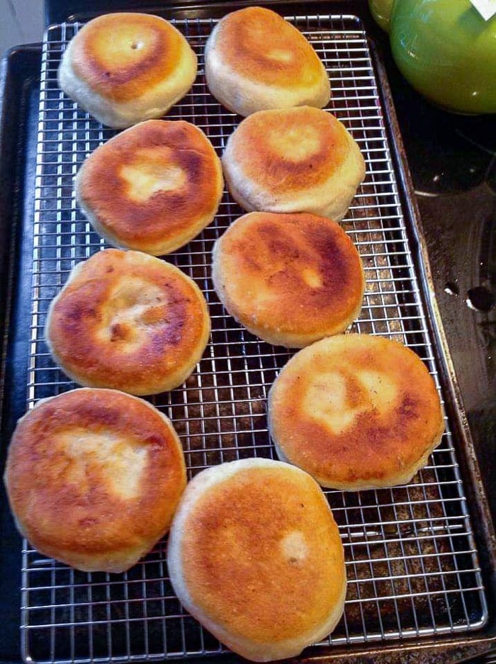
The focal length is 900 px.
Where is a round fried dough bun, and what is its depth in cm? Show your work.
Location: (258, 558)
Edge pixels: (222, 464), (295, 655)
Apparent span = √((295 - 222)² + (655 - 464)²) = 204 px
True span ≈ 12.0 cm
Distance = focal length · true span / apparent span = 900 · 12.0 / 204 = 52.9 cm
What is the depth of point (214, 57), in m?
0.697
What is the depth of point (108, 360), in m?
0.578
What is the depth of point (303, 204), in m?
0.644
